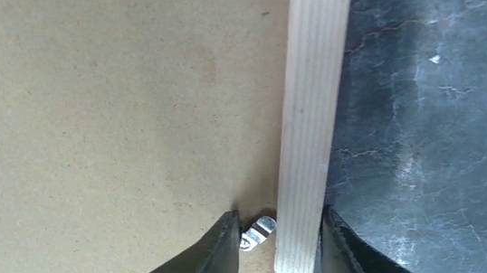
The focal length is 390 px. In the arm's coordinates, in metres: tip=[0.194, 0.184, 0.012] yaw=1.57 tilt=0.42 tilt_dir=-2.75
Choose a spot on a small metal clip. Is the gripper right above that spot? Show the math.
Small metal clip: pixel (262, 229)
Where the gripper would land: (280, 217)
Gap right in the image: about -0.008 m
Gap up in the image: about -0.007 m
Image right, in the arm's axes = (cos(yaw), sin(yaw)) = (cos(1.57), sin(1.57)) = (0.001, 1.000)
Image up, in the arm's axes = (-sin(yaw), cos(yaw)) = (-1.000, 0.001)
Move = gap right * image right + gap up * image up = -0.008 * (0.001, 1.000) + (-0.007) * (-1.000, 0.001) = (0.007, -0.008) m
Goal = tip + move = (0.194, 0.184) + (0.007, -0.008) = (0.201, 0.176) m
Length of the move = sqrt(0.007^2 + (-0.008)^2) = 0.011 m
Lined up (within 0.02 m)? 0.011 < 0.02, so yes
